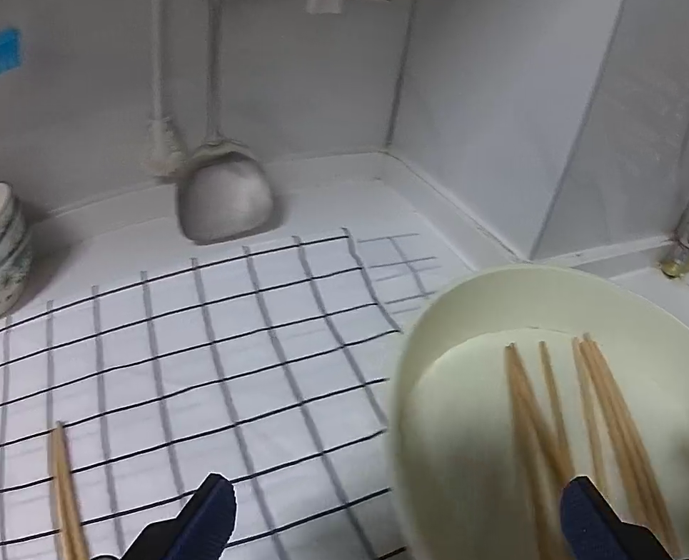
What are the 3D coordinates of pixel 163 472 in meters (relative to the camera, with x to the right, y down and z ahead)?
(-0.118, 0.114, 0.240)

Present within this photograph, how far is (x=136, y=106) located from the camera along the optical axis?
38.8 centimetres

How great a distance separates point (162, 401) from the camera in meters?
0.280

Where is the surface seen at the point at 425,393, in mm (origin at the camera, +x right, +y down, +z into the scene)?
(52, 73, 272)

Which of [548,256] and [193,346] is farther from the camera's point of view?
[548,256]

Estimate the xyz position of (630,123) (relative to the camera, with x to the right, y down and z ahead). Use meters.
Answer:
(0.240, -0.151, 0.309)

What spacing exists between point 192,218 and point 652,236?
536mm

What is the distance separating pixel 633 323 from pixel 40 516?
18.16 inches

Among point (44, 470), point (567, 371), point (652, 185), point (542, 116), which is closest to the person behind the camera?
point (44, 470)

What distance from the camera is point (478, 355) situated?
0.300 meters

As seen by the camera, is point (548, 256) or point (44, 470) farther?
point (548, 256)

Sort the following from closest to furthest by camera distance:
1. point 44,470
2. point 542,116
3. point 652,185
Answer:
point 44,470 < point 542,116 < point 652,185

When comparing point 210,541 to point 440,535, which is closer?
point 210,541

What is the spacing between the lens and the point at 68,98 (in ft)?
1.139

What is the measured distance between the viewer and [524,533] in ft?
0.656

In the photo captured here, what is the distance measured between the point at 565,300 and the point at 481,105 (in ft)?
0.682

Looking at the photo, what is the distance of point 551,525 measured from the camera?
0.203 meters

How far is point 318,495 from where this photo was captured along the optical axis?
23.7 centimetres

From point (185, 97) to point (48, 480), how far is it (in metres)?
0.364

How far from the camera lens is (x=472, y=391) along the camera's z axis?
0.275 m

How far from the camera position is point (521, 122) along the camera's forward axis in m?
0.351

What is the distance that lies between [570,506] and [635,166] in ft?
1.274

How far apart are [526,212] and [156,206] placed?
15.08 inches
